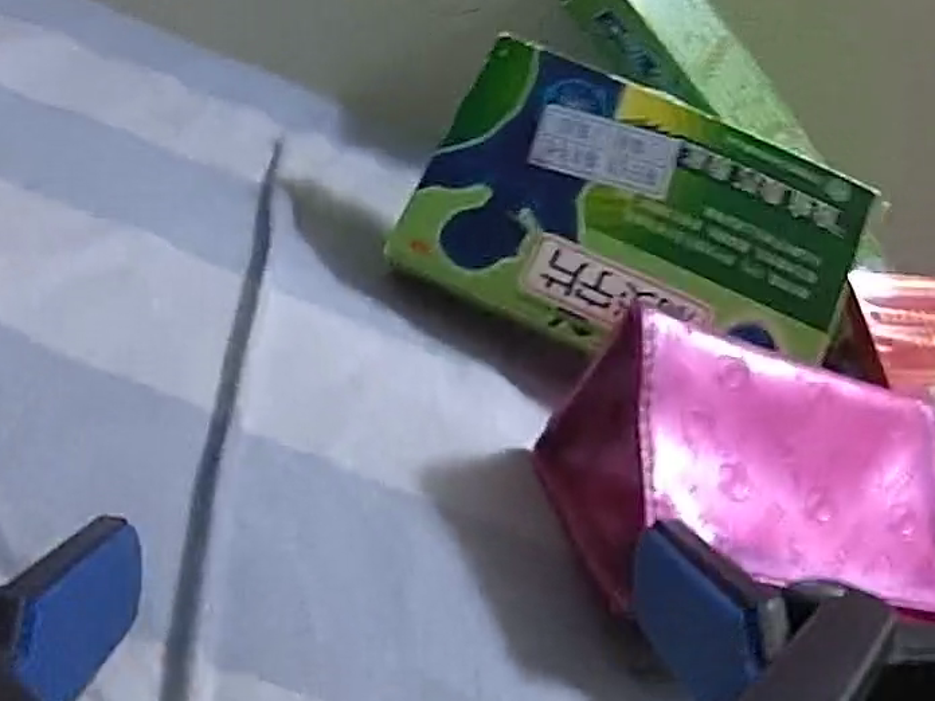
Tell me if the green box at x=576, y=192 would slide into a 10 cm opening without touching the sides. Yes
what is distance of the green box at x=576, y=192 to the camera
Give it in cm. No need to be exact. 24 cm.
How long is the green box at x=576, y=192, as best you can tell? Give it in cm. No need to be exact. Best guess, 11 cm.
